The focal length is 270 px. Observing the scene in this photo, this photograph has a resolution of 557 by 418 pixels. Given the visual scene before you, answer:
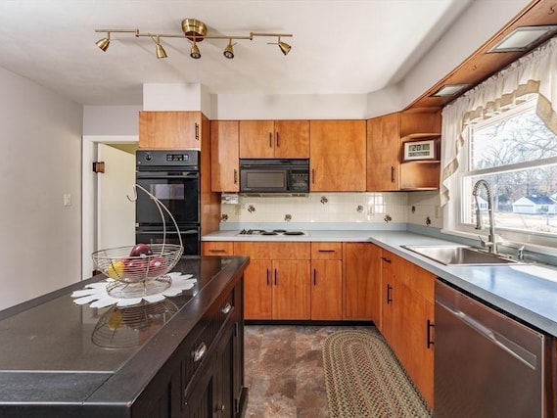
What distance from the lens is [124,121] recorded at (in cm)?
324

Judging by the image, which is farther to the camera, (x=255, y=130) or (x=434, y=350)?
(x=255, y=130)

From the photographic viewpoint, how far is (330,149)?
280 centimetres

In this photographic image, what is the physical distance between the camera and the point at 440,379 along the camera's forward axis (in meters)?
1.36

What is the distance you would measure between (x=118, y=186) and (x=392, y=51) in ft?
11.9

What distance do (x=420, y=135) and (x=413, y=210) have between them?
0.82 m

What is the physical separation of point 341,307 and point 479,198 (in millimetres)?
1470

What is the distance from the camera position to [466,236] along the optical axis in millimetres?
1991

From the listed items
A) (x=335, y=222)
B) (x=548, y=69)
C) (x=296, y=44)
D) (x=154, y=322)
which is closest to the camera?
(x=154, y=322)

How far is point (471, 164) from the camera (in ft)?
7.04

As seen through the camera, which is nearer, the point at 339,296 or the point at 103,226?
the point at 339,296

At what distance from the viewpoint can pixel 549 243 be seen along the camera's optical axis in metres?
1.40

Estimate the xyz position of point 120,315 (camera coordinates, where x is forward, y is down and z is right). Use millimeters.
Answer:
(769, 300, -443)

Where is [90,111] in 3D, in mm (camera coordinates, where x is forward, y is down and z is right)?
(3240, -1159, -2225)

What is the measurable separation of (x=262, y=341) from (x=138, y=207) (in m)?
1.67

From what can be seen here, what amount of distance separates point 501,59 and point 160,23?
2.08 m

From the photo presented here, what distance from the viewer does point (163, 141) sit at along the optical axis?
261cm

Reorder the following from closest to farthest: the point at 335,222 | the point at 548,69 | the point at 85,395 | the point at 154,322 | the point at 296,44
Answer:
the point at 85,395, the point at 154,322, the point at 548,69, the point at 296,44, the point at 335,222

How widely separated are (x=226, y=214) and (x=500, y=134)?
2551 millimetres

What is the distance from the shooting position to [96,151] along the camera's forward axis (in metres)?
3.33

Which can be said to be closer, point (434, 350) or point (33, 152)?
point (434, 350)

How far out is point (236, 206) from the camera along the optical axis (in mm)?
3139

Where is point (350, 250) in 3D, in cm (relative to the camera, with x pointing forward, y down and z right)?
(253, 38, 68)
